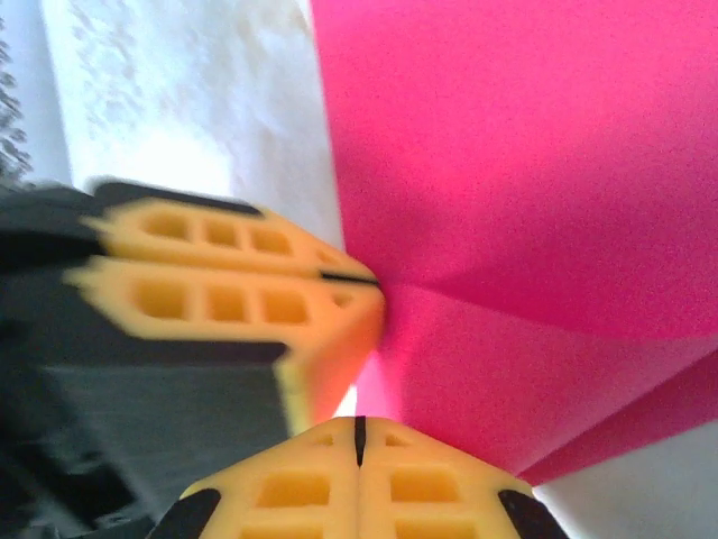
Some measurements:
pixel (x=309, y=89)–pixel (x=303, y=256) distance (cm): 5.1
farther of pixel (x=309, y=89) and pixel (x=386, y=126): pixel (x=309, y=89)
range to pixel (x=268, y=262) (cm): 10.0
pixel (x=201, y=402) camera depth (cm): 7.6
